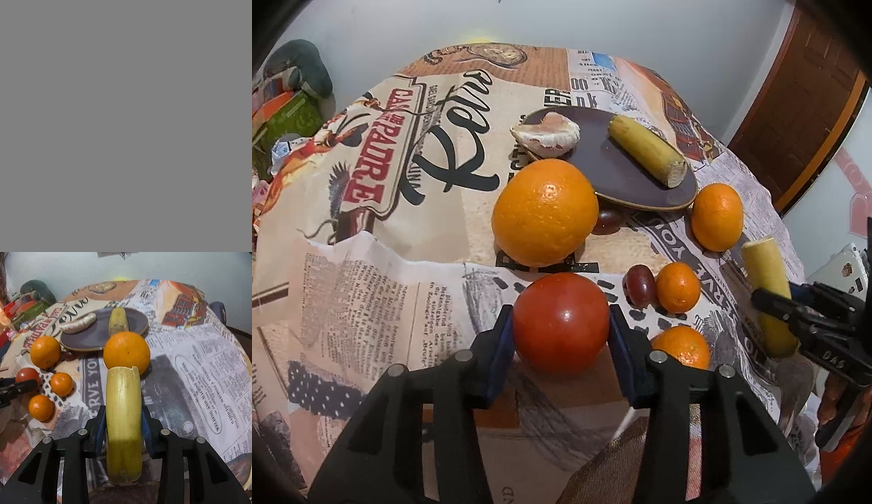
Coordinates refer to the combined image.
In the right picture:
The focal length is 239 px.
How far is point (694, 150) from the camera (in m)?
0.30
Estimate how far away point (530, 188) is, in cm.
11.6
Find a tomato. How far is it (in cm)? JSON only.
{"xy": [560, 321], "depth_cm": 9.2}
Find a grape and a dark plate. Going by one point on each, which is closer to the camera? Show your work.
Grape: pixel (640, 284), depth ~ 14.3 cm
Dark plate: pixel (638, 182), depth ~ 21.5 cm
Compare the depths: 14.3 < 21.5
Answer: grape
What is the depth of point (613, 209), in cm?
17.6
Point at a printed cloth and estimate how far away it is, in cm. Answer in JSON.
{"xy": [379, 270], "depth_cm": 11.4}
